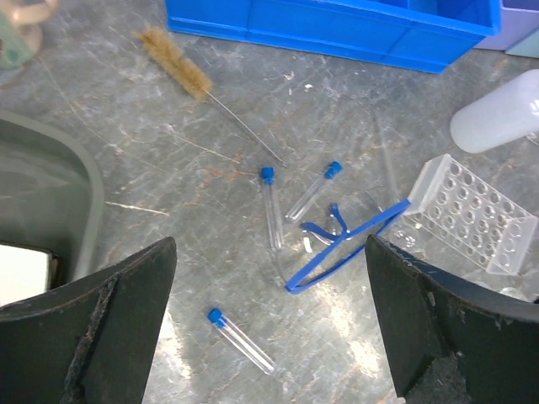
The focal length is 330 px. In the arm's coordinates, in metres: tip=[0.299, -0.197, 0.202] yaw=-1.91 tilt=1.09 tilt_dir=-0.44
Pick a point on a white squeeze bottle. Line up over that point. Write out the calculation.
White squeeze bottle: at (504, 115)
Where the gripper would land: (237, 259)
Offset right in the image ≈ 0.262 m
Offset up in the image ≈ 0.141 m
Image right, in the arm's axes = (cos(yaw), sin(yaw)) = (cos(-1.91), sin(-1.91)) = (-0.333, -0.943)
Image up, in the arm's axes = (-sin(yaw), cos(yaw)) = (0.943, -0.333)
Move = offset right * image right + offset up * image up = 0.262 * (-0.333, -0.943) + 0.141 * (0.943, -0.333) = (0.046, -0.294) m
Target = tip + move = (0.299, -0.197) + (0.046, -0.294) = (0.345, -0.491) m
Length of the move = sqrt(0.046^2 + (-0.294)^2) = 0.298 m
Lined up before moving (within 0.02 m)? 0.298 >= 0.02, so no
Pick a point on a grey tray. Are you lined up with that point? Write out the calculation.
Grey tray: at (51, 183)
Where the gripper would land: (237, 259)
Offset right in the image ≈ -0.176 m
Offset up in the image ≈ 0.068 m
Image right, in the arm's axes = (cos(yaw), sin(yaw)) = (cos(-1.91), sin(-1.91)) = (-0.333, -0.943)
Image up, in the arm's axes = (-sin(yaw), cos(yaw)) = (0.943, -0.333)
Move = offset right * image right + offset up * image up = -0.176 * (-0.333, -0.943) + 0.068 * (0.943, -0.333) = (0.123, 0.143) m
Target = tip + move = (0.299, -0.197) + (0.123, 0.143) = (0.422, -0.054) m
Length of the move = sqrt(0.123^2 + 0.143^2) = 0.189 m
Lined up (within 0.02 m)? 0.189 >= 0.02, so no
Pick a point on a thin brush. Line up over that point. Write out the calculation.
Thin brush: at (163, 50)
Where the gripper would land: (237, 259)
Offset right in the image ≈ -0.081 m
Offset up in the image ≈ 0.205 m
Image right, in the arm's axes = (cos(yaw), sin(yaw)) = (cos(-1.91), sin(-1.91)) = (-0.333, -0.943)
Image up, in the arm's axes = (-sin(yaw), cos(yaw)) = (0.943, -0.333)
Move = offset right * image right + offset up * image up = -0.081 * (-0.333, -0.943) + 0.205 * (0.943, -0.333) = (0.220, 0.008) m
Target = tip + move = (0.299, -0.197) + (0.220, 0.008) = (0.519, -0.189) m
Length of the move = sqrt(0.220^2 + 0.008^2) = 0.220 m
Lined up before moving (within 0.02 m)? 0.220 >= 0.02, so no
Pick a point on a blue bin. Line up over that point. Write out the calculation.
Blue bin: at (424, 35)
Where the gripper would land: (237, 259)
Offset right in the image ≈ 0.187 m
Offset up in the image ≈ 0.230 m
Image right, in the arm's axes = (cos(yaw), sin(yaw)) = (cos(-1.91), sin(-1.91)) = (-0.333, -0.943)
Image up, in the arm's axes = (-sin(yaw), cos(yaw)) = (0.943, -0.333)
Move = offset right * image right + offset up * image up = 0.187 * (-0.333, -0.943) + 0.230 * (0.943, -0.333) = (0.155, -0.253) m
Target = tip + move = (0.299, -0.197) + (0.155, -0.253) = (0.454, -0.450) m
Length of the move = sqrt(0.155^2 + (-0.253)^2) = 0.297 m
Lined up before moving (within 0.02 m)? 0.297 >= 0.02, so no
